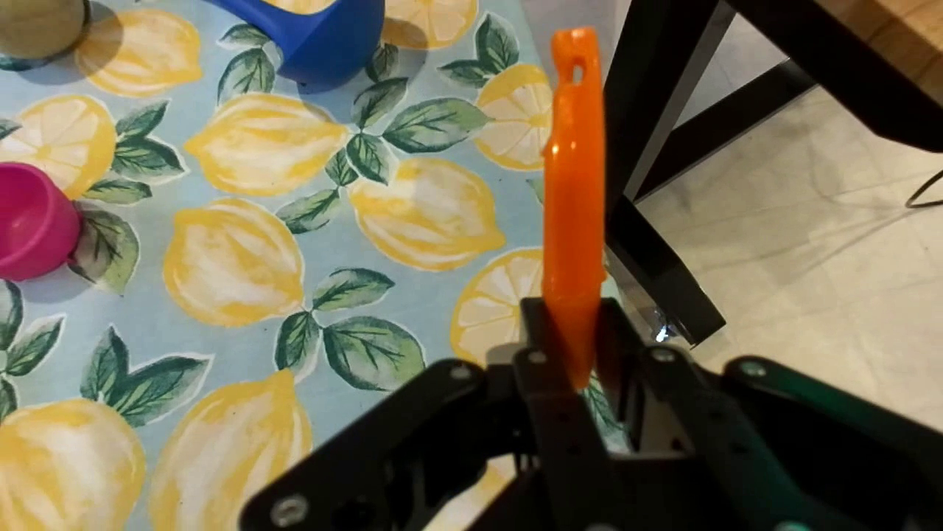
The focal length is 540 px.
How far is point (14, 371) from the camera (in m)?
0.272
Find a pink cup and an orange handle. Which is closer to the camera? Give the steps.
Pink cup: at (40, 226), depth ≈ 26.4 cm
Orange handle: at (575, 152), depth ≈ 14.7 cm
Depths: 14.7 < 26.4
Answer: orange handle
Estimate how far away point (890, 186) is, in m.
1.178
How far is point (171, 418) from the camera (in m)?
0.264
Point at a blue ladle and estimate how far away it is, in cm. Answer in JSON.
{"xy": [328, 39], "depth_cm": 28.2}
